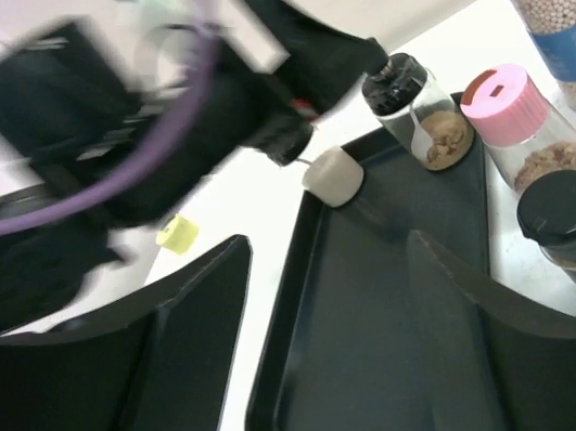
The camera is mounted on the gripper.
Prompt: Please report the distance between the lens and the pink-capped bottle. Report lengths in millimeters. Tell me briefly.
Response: Roughly 279 millimeters.

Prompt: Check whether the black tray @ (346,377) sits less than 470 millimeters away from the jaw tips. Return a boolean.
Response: True

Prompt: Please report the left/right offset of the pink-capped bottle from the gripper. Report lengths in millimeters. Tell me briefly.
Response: About 130 millimeters to the right.

